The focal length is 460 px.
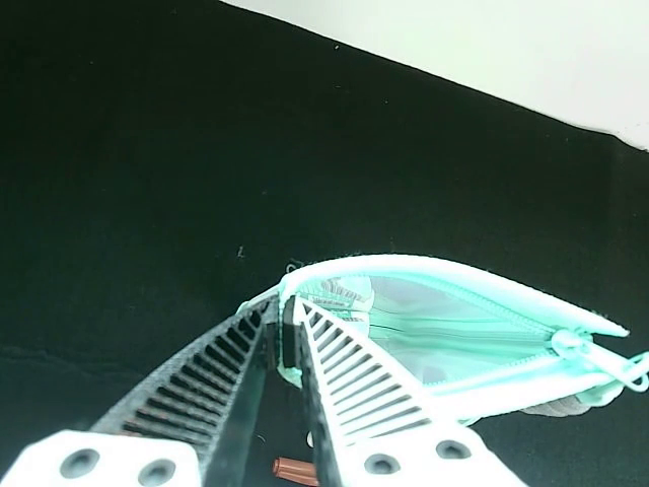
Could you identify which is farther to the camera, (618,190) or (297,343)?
(618,190)

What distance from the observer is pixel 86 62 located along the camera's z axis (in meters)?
0.28

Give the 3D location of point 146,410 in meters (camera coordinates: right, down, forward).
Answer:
(-0.029, 0.030, 0.082)

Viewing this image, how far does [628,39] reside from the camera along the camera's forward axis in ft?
1.18

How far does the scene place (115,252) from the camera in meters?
0.27

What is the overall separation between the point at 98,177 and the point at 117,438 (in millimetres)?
230

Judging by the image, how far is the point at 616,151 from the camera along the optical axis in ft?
1.18

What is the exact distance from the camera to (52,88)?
0.27 m

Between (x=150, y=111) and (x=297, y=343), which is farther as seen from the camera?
(x=150, y=111)

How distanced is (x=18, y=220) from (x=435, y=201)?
25.6 cm

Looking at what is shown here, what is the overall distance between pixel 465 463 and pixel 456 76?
312 millimetres

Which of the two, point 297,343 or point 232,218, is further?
point 232,218

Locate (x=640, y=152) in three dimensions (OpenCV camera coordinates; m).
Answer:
(0.259, -0.067, 0.367)

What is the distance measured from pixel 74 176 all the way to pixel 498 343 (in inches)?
9.45

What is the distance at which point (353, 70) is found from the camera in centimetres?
31.4

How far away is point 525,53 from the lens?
348 mm

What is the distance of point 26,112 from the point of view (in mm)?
265
